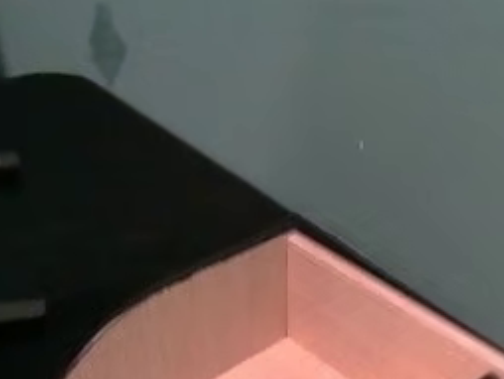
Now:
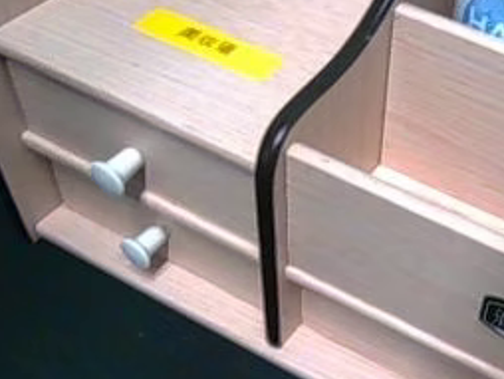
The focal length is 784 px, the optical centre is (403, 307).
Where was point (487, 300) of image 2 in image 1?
out of view
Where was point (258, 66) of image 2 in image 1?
out of view
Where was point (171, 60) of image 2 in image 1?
out of view
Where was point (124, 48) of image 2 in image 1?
out of view
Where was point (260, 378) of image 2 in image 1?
out of view
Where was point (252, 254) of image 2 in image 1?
out of view
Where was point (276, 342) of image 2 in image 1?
out of view
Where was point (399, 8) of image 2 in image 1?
out of view
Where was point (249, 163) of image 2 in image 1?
out of view
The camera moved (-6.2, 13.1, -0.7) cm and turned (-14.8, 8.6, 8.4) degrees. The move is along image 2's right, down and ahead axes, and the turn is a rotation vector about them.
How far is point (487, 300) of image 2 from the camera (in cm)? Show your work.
Match in image 1: out of view, so can't triangulate
Depth ≈ 20.4 cm
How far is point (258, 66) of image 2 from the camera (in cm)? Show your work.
Match in image 1: out of view, so can't triangulate
Depth ≈ 24.0 cm
